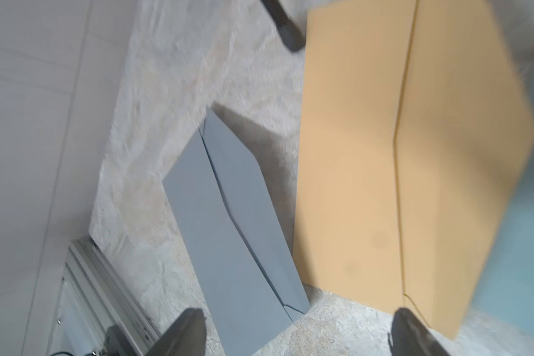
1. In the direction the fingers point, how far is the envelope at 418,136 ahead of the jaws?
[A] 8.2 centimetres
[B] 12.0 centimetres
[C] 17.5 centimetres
B
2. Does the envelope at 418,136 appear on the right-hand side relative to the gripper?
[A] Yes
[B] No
A
